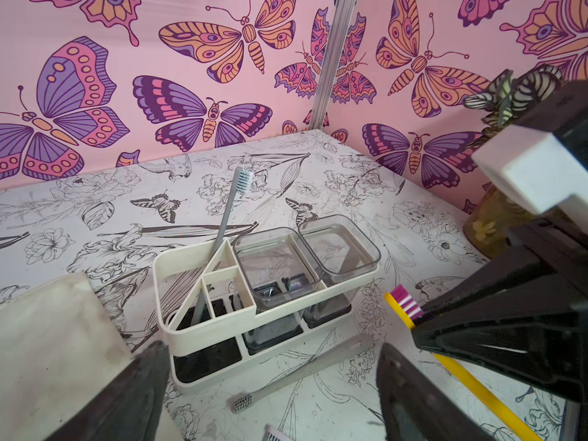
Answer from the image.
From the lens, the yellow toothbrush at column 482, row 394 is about 15.9 cm away.
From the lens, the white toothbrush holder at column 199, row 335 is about 18.1 cm away.
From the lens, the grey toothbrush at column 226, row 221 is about 22.8 cm away.
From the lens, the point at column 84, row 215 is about 37.2 cm away.
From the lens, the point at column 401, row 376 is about 8.0 cm away.
